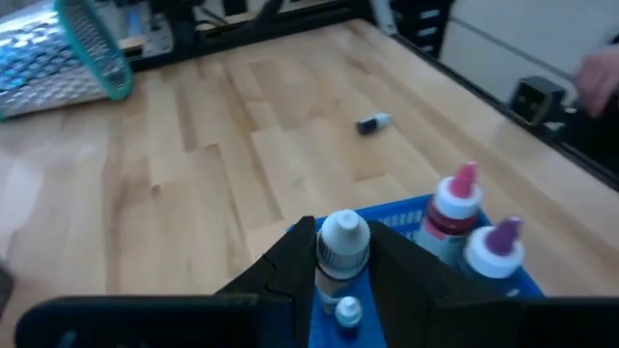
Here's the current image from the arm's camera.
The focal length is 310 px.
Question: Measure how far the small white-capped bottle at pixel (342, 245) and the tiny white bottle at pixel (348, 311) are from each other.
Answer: 0.144 metres

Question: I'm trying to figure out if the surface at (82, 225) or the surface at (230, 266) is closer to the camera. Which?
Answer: The surface at (230, 266)

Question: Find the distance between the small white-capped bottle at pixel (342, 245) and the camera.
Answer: 0.088 metres

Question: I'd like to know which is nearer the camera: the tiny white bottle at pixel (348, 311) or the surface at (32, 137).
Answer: The tiny white bottle at pixel (348, 311)

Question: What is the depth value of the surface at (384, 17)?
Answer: 0.615 metres

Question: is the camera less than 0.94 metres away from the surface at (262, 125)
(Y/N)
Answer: Y

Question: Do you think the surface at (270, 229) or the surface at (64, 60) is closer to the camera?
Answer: The surface at (270, 229)

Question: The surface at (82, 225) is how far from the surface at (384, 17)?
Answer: 0.605 metres

